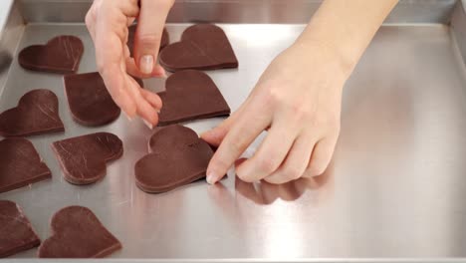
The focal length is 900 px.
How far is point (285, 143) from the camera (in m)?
0.90
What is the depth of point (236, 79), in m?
1.07
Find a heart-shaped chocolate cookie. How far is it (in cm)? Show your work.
Position in the image: (78, 236)
Endpoints: (42, 242), (120, 243)
Apparent size = √((120 − 42)² + (243 − 242)²) = 78 px
True size ≈ 7.8 cm
Depth = focal length × true size / apparent size = 900 × 7.8 / 78 = 90.0 cm
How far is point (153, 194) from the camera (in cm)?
94.6
